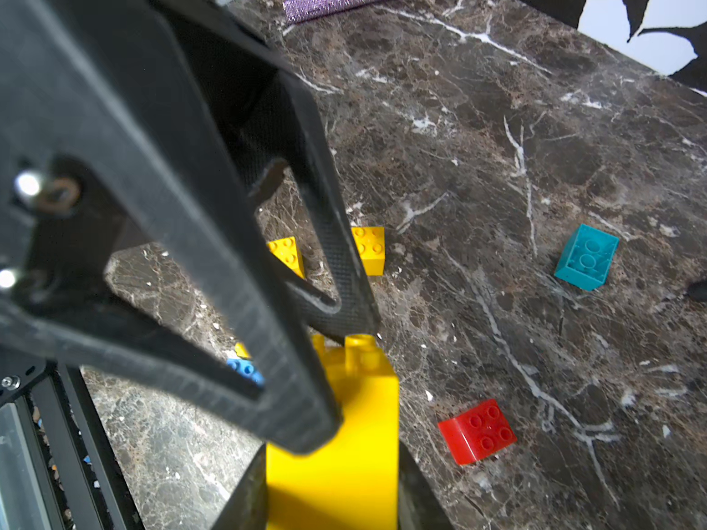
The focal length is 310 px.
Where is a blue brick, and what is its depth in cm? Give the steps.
Position in the image: (587, 254)
Opposite edges: (576, 285), (598, 230)
Span in pixels = √((598 − 576)² + (285 − 230)²) = 59 px
True span ≈ 5.3 cm
Depth = focal length × true span ÷ span in pixels = 310 × 5.3 ÷ 59 = 27.8 cm
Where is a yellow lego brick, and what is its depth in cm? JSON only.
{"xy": [332, 490], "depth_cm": 7.4}
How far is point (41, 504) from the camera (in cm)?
27.8
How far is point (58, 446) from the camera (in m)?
0.295
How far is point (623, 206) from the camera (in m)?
0.311
